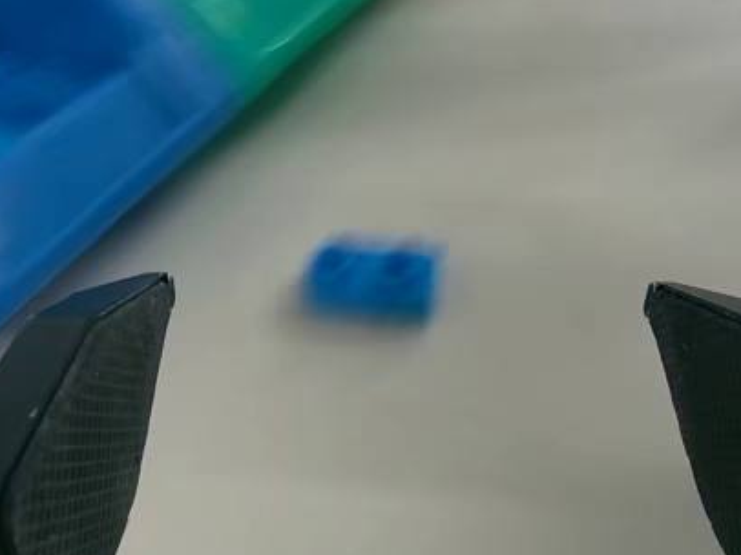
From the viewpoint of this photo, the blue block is 7 inches away.
